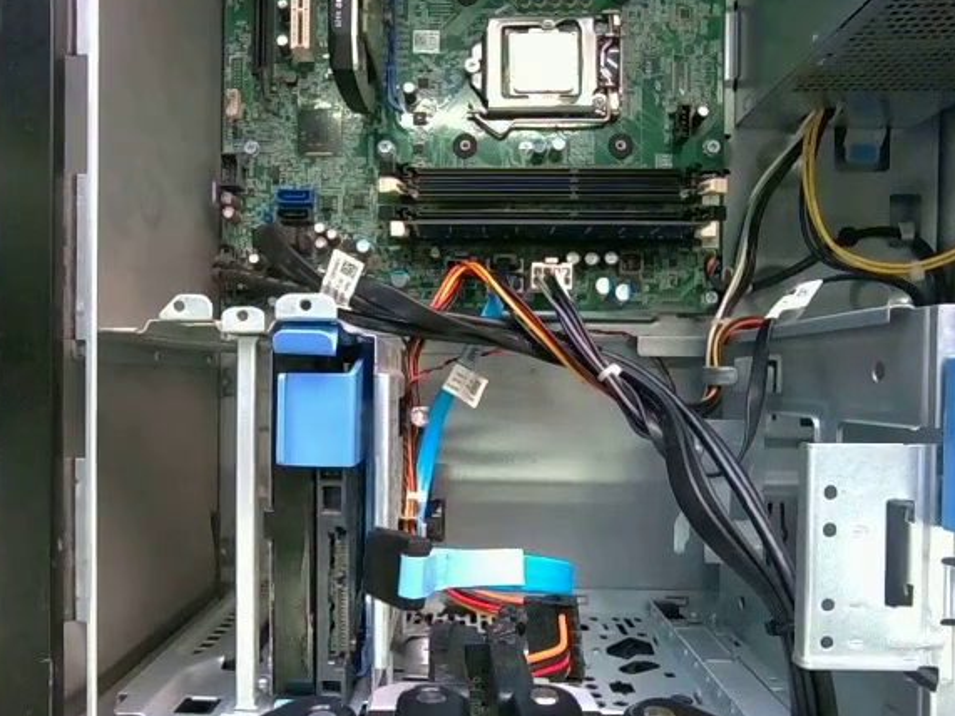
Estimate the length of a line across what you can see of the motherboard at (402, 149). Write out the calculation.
Real size ~ 24.3 cm
Edge pixels: (223, 149), (725, 149)
Apparent size = 725 - 223 = 502 px
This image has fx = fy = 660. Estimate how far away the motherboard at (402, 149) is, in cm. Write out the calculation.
Distance = focal length * real size / apparent size = 660 * 24.3 / 502 = 31.9 cm
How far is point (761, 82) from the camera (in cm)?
29.7
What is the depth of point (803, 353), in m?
0.24
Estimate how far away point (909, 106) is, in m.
0.30
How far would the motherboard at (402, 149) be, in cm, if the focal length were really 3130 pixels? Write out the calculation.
Distance = focal length * real size / apparent size = 3130 * 24.3 / 502 = 151.5 cm
